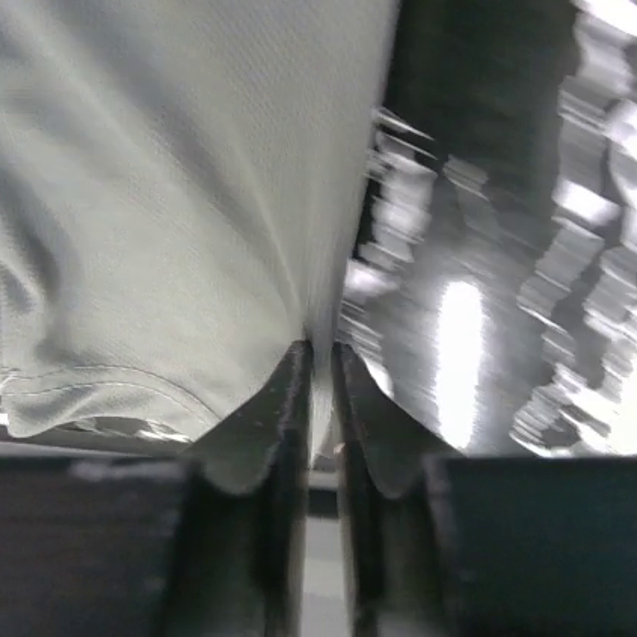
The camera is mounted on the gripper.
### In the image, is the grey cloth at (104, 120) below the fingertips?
no

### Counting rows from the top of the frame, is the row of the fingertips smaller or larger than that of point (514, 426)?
smaller

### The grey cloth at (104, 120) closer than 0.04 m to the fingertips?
no

